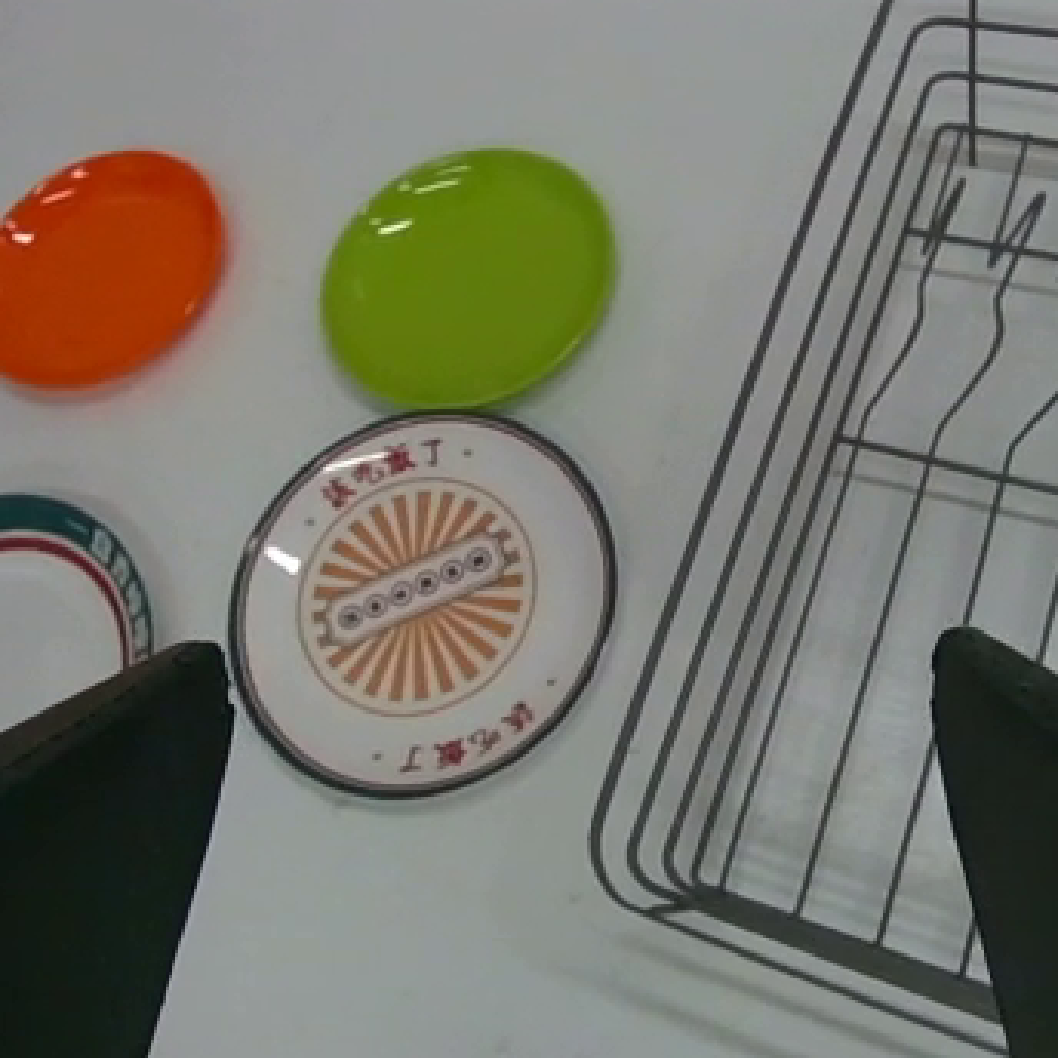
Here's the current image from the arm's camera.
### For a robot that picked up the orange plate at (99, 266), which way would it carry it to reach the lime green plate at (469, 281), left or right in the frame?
right

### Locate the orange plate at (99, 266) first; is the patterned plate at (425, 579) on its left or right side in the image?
right

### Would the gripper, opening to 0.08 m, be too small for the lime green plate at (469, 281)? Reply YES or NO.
YES

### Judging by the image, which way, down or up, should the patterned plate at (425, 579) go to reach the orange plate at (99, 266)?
up

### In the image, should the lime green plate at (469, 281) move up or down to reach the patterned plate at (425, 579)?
down

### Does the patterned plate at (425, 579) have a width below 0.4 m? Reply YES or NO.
YES

